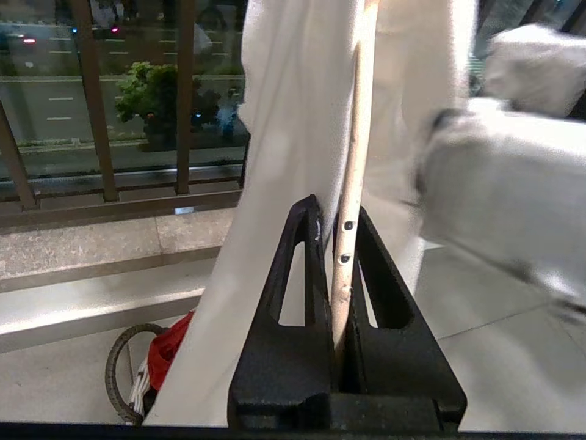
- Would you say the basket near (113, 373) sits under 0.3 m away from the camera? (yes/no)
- No
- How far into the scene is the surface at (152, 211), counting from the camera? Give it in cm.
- 77.1 cm
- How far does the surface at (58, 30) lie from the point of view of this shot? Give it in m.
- 0.511 m
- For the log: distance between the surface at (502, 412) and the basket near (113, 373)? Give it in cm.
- 92.8 cm
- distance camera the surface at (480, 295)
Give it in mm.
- 1201 mm
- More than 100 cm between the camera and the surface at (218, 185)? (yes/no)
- No
